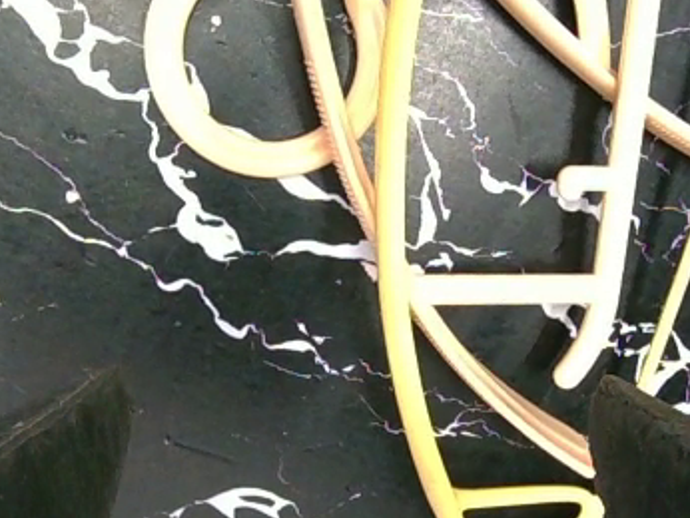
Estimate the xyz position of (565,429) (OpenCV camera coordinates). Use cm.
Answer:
(7.5, 5.8, 26.0)

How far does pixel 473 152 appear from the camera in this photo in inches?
9.23

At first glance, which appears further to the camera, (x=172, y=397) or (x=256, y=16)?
(x=172, y=397)

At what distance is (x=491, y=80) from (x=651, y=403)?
13.2cm

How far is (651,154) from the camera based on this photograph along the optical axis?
0.246m

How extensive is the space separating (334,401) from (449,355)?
3.9cm

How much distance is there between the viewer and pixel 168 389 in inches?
9.20

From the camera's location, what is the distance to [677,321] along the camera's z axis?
0.863ft

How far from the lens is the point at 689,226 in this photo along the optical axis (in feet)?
0.836

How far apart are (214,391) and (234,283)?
34mm

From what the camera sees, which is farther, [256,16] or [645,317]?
[645,317]

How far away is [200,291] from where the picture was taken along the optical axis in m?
0.228

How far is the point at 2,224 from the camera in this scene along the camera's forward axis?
0.701 feet

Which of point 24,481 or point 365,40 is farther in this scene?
point 365,40

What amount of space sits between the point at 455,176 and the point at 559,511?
0.128m

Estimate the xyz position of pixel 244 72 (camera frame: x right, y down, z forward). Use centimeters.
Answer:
(-2.7, -5.1, 21.6)

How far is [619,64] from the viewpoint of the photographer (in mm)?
226

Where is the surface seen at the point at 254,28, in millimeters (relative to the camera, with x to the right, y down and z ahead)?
(-24, -62, 214)

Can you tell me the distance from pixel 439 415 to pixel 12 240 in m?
0.139

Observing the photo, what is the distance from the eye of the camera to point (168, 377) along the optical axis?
0.233 metres

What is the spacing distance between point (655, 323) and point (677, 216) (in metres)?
0.037

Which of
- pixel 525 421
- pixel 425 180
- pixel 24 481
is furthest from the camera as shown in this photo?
pixel 525 421

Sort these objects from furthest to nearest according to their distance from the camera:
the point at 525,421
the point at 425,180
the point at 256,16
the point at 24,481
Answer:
the point at 525,421 > the point at 425,180 > the point at 256,16 > the point at 24,481
